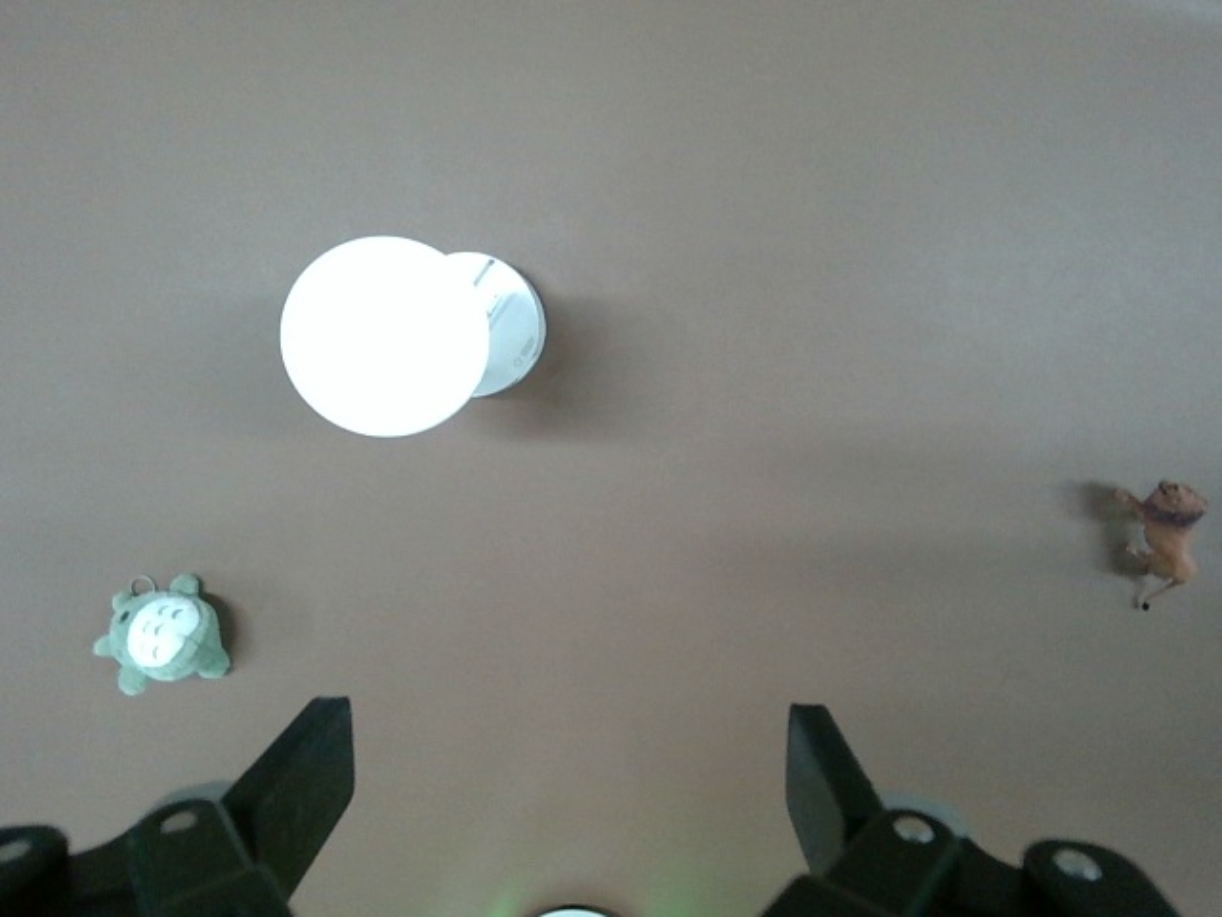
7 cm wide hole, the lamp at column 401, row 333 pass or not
no

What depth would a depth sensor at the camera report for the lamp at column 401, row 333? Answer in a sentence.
The camera is separated from the lamp at column 401, row 333 by 41.7 cm.

